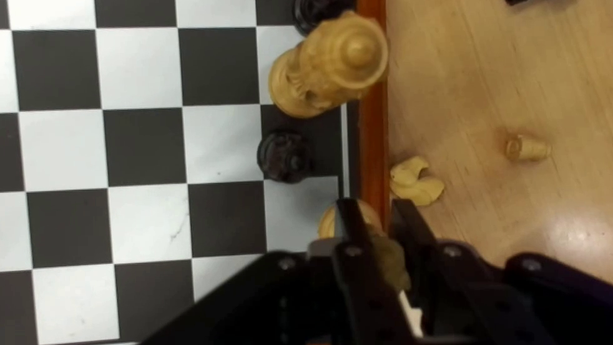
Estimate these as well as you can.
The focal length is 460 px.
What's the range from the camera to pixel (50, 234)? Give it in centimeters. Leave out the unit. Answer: 22.9
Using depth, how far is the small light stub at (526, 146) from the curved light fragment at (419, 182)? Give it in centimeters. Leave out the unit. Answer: 6.5
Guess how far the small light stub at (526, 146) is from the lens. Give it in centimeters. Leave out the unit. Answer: 26.7
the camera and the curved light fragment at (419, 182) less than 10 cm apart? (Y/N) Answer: N
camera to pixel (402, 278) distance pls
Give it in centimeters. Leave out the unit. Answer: 14.1
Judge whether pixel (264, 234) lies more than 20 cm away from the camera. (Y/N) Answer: Y
